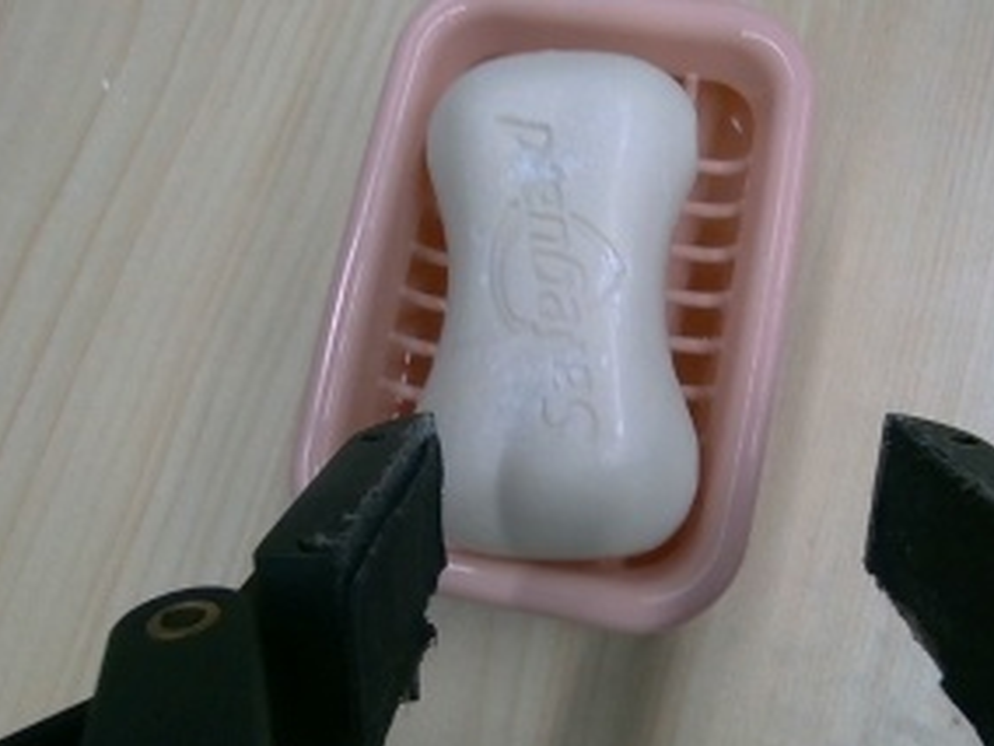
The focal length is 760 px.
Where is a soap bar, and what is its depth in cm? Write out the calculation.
Pixel: (561, 155)
Opposite edges: (556, 53), (561, 558)
Size in the image = √((561 - 556)² + (558 - 53)²) = 505 px
Real size ≈ 8.8 cm
Distance = focal length × real size / size in the image = 760 × 8.8 / 505 = 13.2 cm
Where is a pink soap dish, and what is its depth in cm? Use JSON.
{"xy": [712, 43], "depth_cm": 14.9}
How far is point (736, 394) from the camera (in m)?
0.137
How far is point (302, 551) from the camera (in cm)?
6.8
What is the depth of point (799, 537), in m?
0.162
